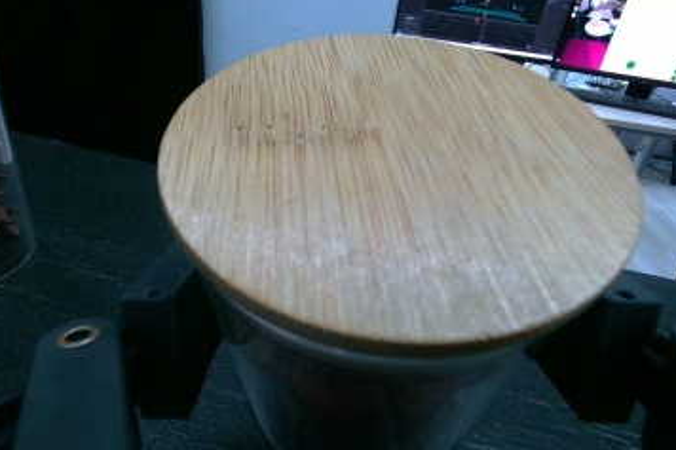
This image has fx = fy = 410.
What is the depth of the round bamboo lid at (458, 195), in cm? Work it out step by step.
True size ≈ 7.2 cm
Opposite edges: (162, 195), (638, 195)
Apparent size = 638 − 162 = 476 px
Depth = focal length × true size / apparent size = 410 × 7.2 / 476 = 6.2 cm
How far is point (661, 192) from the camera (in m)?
2.811
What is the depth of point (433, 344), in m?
0.047
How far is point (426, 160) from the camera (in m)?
0.067
